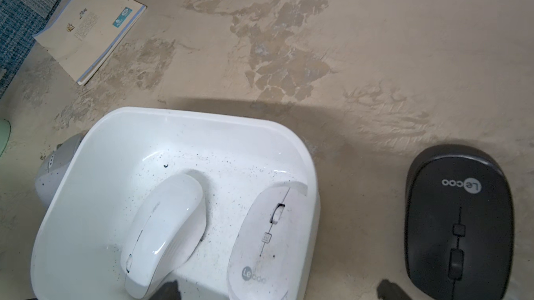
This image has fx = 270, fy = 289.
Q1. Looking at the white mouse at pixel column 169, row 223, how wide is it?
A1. roughly 63 millimetres

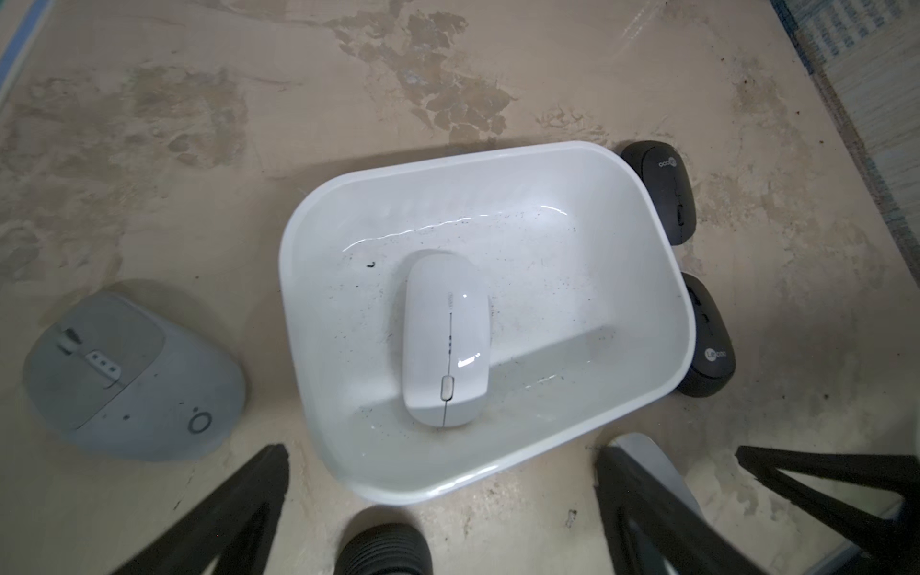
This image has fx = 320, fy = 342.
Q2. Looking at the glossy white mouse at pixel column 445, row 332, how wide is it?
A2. roughly 55 millimetres

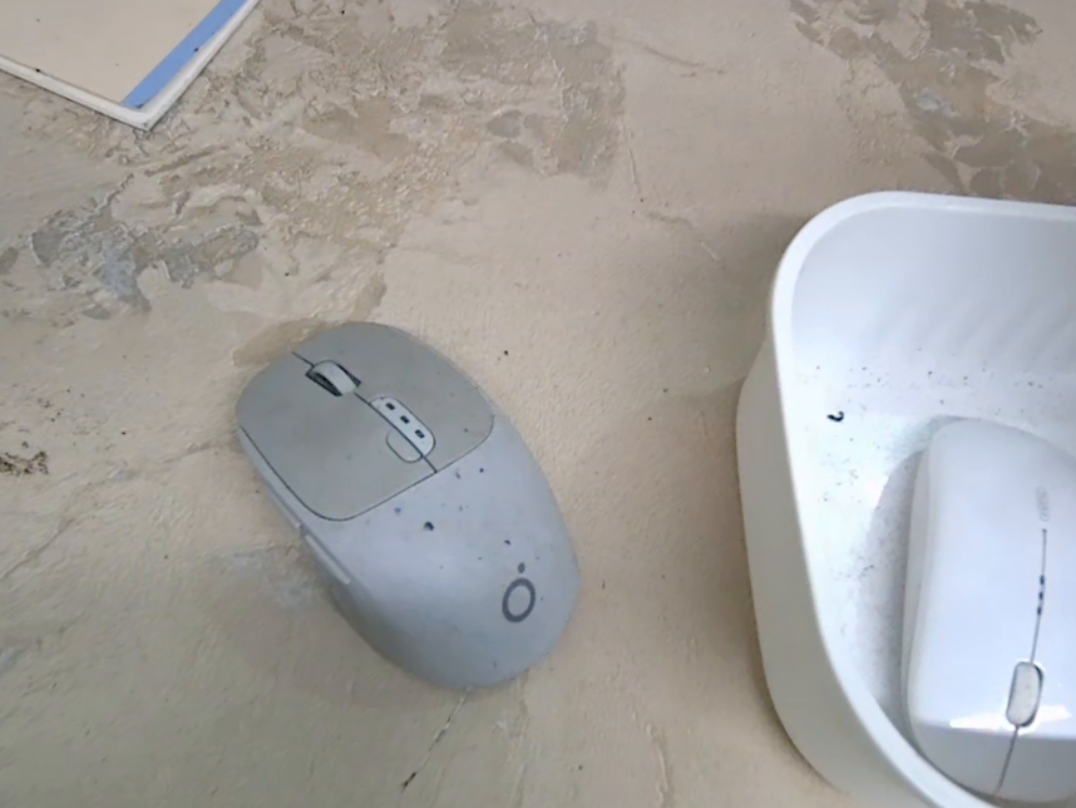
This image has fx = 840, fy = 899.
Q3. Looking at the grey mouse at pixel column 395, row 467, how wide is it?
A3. roughly 59 millimetres

